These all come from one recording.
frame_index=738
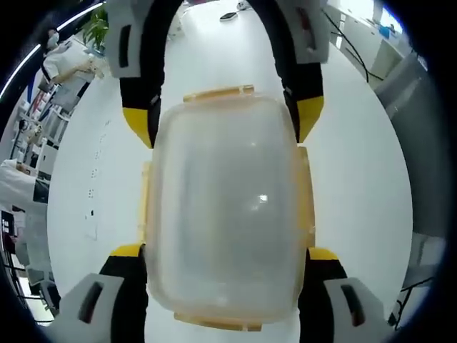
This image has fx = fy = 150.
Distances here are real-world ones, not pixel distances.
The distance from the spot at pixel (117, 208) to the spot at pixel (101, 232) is 2.8 in.
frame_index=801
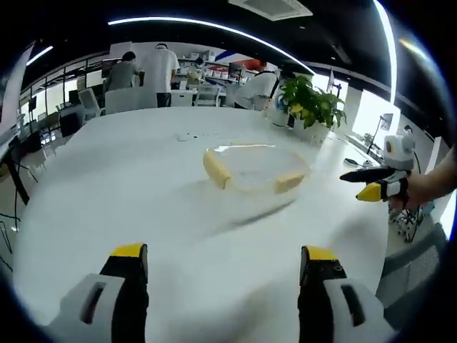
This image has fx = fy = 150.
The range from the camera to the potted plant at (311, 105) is 22.5 in.
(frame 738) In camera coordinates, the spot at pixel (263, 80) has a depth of 7.8 in.
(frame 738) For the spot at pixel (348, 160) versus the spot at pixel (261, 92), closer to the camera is the spot at pixel (348, 160).
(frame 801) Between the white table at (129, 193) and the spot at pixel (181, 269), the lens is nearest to the spot at pixel (181, 269).
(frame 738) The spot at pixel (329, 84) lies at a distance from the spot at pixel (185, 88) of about 9.9 in.
